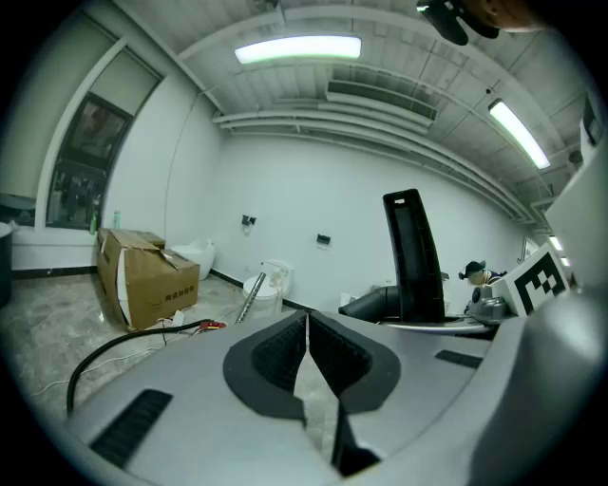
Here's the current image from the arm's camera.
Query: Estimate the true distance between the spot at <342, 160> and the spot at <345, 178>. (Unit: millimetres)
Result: 288
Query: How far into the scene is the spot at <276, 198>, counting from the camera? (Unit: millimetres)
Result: 1996
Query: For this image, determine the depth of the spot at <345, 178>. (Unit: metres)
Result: 1.864
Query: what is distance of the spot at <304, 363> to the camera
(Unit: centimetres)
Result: 101.9
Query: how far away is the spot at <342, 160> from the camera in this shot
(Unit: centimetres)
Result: 186.8
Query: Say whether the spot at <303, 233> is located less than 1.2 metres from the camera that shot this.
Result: nope
